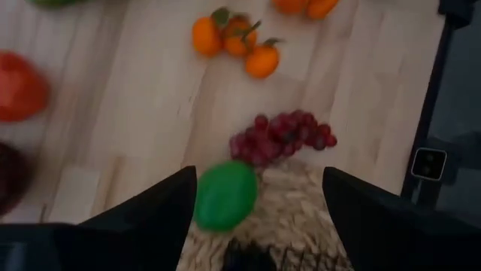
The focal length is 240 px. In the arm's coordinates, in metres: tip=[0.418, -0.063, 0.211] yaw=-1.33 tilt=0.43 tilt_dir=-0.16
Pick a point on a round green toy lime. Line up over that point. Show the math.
Round green toy lime: at (228, 181)
Going straight down, the gripper lands at: (225, 161)
Error right in the image ≈ 0.001 m
Error up in the image ≈ -0.021 m
Image right, in the arm's axes = (cos(yaw), sin(yaw)) = (cos(-1.33), sin(-1.33)) = (0.238, -0.971)
Image up, in the arm's axes = (-sin(yaw), cos(yaw)) = (0.971, 0.238)
Move = error right × image right + error up × image up = 0.001 × (0.238, -0.971) + (-0.021) × (0.971, 0.238) = (-0.020, -0.006) m
Target = tip + move = (0.418, -0.063) + (-0.020, -0.006) = (0.398, -0.069) m
Distance to move = √((-0.020)² + (-0.006)²) = 0.021 m
Lined up to begin with (within 0.02 m)? 0.021 ≥ 0.02, so no
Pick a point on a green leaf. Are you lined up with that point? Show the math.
Green leaf: at (221, 14)
Going straight down, the gripper lands at: (225, 161)
Error right in the image ≈ -0.004 m
Error up in the image ≈ 0.171 m
Image right, in the arm's axes = (cos(yaw), sin(yaw)) = (cos(-1.33), sin(-1.33)) = (0.238, -0.971)
Image up, in the arm's axes = (-sin(yaw), cos(yaw)) = (0.971, 0.238)
Move = error right × image right + error up × image up = -0.004 × (0.238, -0.971) + 0.171 × (0.971, 0.238) = (0.165, 0.045) m
Target = tip + move = (0.418, -0.063) + (0.165, 0.045) = (0.583, -0.018) m
Distance to move = √(0.165² + 0.045²) = 0.171 m
Lined up (within 0.02 m)? 0.171 ≥ 0.02, so no
